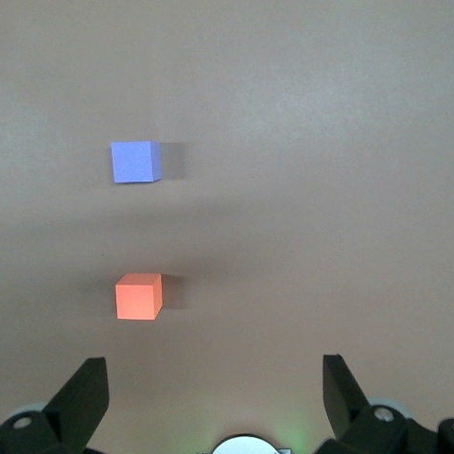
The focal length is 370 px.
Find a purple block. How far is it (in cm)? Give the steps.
Location: (135, 160)
Edges: (136, 141), (136, 183)
Size in pixels = 183 - 141 = 42 px
True size ≈ 6.2 cm
Depth = focal length * true size / size in pixels = 370 * 6.2 / 42 = 54.6 cm
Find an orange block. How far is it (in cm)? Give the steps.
Location: (138, 296)
Edges: (115, 296), (162, 296)
Size in pixels = 162 - 115 = 47 px
True size ≈ 7.6 cm
Depth = focal length * true size / size in pixels = 370 * 7.6 / 47 = 59.8 cm
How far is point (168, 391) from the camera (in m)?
0.706
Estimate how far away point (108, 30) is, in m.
0.564
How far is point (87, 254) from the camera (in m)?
0.648
